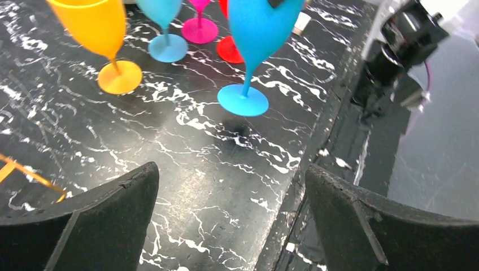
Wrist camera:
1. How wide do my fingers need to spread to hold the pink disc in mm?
approx. 72 millimetres
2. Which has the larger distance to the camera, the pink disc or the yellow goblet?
the pink disc
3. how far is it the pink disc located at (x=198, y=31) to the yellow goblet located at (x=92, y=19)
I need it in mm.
approx. 246 millimetres
